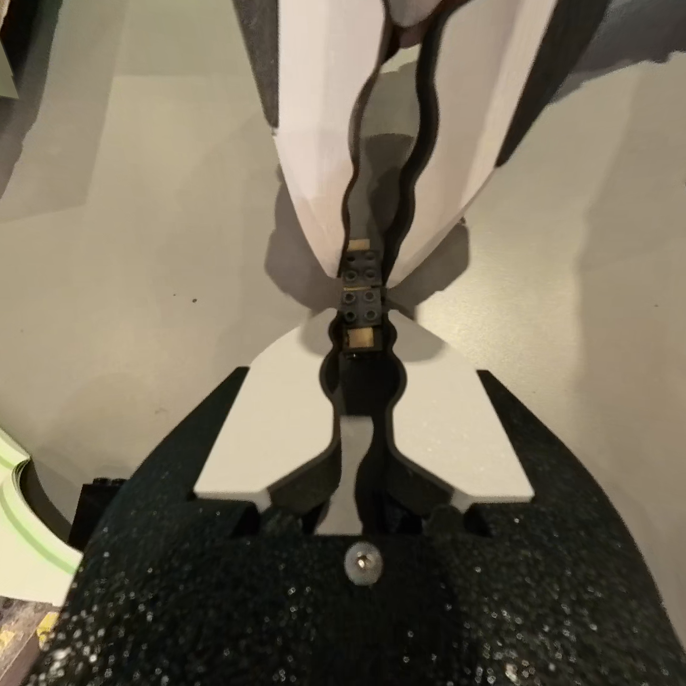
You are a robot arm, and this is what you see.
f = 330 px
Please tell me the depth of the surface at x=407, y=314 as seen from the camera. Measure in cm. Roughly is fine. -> 15 centimeters
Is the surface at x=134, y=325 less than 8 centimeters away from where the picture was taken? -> no
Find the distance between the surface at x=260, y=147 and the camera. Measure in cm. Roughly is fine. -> 18 centimeters
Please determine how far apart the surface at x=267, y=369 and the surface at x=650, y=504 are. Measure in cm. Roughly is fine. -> 15 centimeters
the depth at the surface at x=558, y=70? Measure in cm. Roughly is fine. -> 8 centimeters
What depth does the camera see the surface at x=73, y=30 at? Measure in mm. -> 230 millimeters
